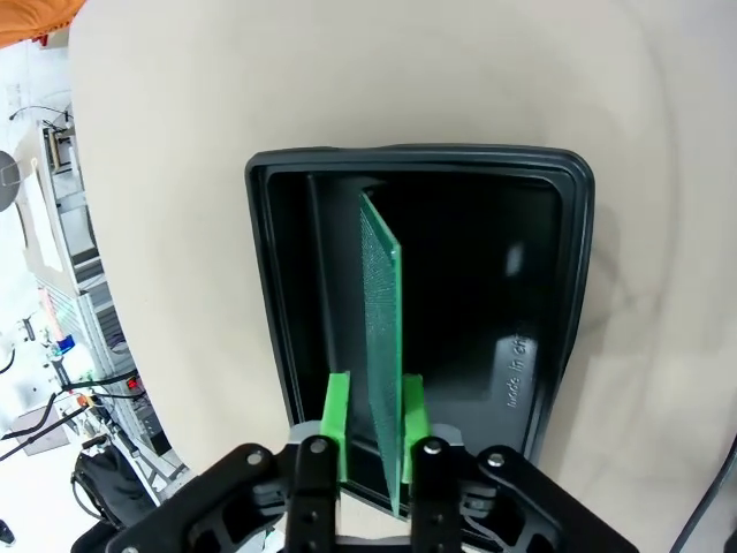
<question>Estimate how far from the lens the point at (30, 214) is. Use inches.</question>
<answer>48.2in</answer>
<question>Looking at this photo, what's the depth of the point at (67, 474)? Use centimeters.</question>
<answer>196.7cm</answer>
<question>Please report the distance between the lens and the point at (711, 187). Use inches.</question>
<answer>3.9in</answer>
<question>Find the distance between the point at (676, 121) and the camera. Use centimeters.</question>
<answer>9.8cm</answer>
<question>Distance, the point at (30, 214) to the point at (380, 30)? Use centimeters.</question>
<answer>173.5cm</answer>
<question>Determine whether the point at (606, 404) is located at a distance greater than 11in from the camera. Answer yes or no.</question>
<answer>no</answer>
